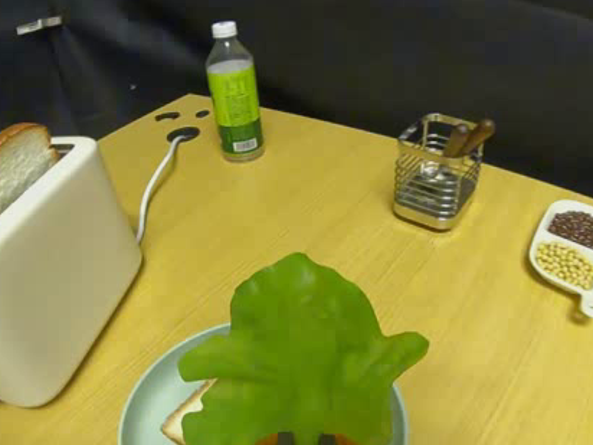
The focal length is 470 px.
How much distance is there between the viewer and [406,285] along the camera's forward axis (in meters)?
0.43

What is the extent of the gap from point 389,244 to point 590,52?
1.229 ft

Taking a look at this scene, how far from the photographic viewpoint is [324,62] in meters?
0.69

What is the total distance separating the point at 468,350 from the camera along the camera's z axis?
1.175 ft

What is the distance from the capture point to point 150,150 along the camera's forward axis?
2.284 feet

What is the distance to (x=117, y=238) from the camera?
0.41 meters

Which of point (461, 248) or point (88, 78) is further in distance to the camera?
point (88, 78)

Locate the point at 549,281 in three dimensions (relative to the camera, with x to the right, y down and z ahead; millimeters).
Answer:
(245, 62, 410)

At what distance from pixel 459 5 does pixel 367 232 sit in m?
0.36

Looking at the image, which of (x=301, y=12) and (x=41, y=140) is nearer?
(x=41, y=140)

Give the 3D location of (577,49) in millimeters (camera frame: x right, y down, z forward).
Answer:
(339, -251, 468)

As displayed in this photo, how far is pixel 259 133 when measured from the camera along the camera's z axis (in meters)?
0.63

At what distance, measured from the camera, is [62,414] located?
32.5cm

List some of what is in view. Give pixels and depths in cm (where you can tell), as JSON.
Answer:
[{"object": "green-labelled bottle", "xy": [236, 95], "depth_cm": 58.0}, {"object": "white toaster", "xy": [20, 272], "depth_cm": 29.5}, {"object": "round wooden table", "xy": [531, 409], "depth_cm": 30.0}, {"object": "green lettuce leaf", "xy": [302, 360]}, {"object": "wire holder", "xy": [439, 172]}, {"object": "pale blue-green plate", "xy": [144, 444], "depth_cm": 28.1}]

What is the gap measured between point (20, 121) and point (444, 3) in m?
0.89

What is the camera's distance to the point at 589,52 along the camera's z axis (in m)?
0.46

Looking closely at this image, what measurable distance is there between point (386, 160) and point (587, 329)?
0.36m

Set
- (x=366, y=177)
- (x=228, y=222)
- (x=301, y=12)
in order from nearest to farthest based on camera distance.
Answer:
(x=228, y=222)
(x=366, y=177)
(x=301, y=12)
